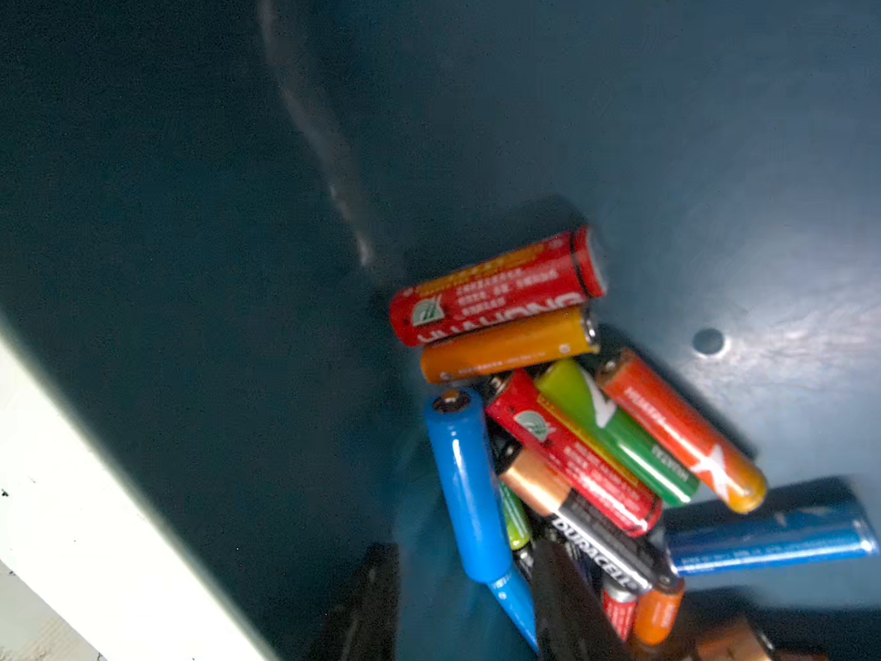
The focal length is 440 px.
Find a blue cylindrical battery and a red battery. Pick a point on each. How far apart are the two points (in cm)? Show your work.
Blue cylindrical battery: pixel (815, 534), depth ≈ 9.7 cm
Red battery: pixel (546, 277), depth ≈ 8.7 cm
Offset across the image ≈ 8.2 cm
Depth offset = 9.7 − 8.7 = 1.0 cm
Straight-line distance = √(offset across the image² + depth offset²) = √(8.2² + 1.0²) = 8.3 cm
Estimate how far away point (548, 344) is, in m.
0.093
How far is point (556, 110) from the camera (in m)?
0.082
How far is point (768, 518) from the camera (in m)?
0.104
